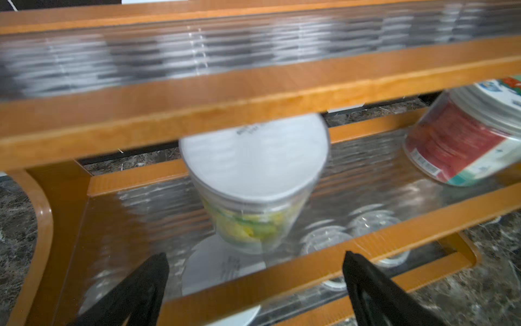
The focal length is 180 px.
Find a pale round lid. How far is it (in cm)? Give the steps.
Location: (256, 162)
Edges: (193, 175), (328, 150)
Span in pixels = sqrt((328 - 193)^2 + (175 - 150)^2) = 137 px
Real span ≈ 6.9 cm
Distance = focal length * real span / span in pixels = 180 * 6.9 / 137 = 9.1 cm
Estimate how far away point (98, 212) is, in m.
0.175
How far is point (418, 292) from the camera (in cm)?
27.0
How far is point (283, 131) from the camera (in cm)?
10.2
